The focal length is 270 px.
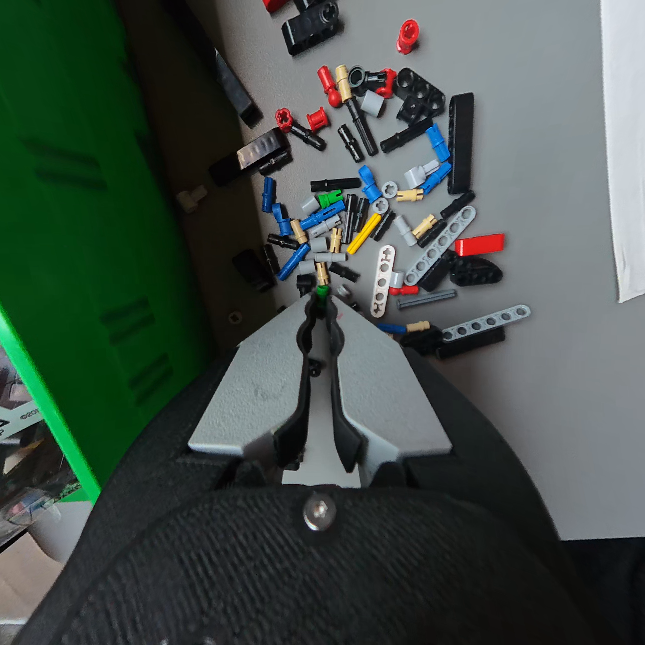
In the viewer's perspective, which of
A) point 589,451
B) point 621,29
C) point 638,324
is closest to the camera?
point 621,29

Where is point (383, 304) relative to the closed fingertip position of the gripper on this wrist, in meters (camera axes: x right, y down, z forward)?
(0.034, 0.005, -0.002)

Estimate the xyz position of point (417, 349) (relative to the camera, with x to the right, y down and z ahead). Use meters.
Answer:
(0.054, 0.016, 0.156)

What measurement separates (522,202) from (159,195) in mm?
175

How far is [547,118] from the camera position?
122 mm

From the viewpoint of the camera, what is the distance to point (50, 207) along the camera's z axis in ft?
0.22

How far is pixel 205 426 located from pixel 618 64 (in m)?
0.21

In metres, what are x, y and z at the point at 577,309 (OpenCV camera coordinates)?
(0.142, -0.007, 0.151)

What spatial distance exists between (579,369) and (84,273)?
0.794 feet

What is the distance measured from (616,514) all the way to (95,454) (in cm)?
32.8

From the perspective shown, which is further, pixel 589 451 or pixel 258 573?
pixel 589 451

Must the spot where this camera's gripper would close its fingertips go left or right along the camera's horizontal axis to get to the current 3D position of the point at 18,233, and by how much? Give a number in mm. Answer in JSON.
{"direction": "left", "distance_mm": 66}

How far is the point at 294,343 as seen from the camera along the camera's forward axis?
0.319 ft

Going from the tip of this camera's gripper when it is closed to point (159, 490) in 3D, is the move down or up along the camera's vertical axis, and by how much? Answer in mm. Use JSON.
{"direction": "down", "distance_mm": 50}

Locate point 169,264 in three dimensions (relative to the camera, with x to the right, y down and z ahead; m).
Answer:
(-0.070, -0.027, 0.124)

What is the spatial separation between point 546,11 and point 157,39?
16.3 cm

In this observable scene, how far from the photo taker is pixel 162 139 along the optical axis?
13.0cm

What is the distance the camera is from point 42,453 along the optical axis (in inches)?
4.23

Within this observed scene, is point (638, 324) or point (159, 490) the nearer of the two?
point (159, 490)

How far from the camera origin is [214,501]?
5.1 centimetres

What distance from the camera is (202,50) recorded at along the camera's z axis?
0.11m

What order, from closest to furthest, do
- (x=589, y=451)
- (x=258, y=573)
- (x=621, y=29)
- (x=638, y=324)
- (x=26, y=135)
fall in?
(x=258, y=573) < (x=26, y=135) < (x=621, y=29) < (x=638, y=324) < (x=589, y=451)

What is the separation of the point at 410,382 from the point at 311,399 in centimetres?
10.9

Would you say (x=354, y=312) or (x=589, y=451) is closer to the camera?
(x=354, y=312)

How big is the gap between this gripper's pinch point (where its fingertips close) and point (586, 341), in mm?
156

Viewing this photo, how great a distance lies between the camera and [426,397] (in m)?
0.08

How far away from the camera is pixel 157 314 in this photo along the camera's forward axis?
10.9 centimetres
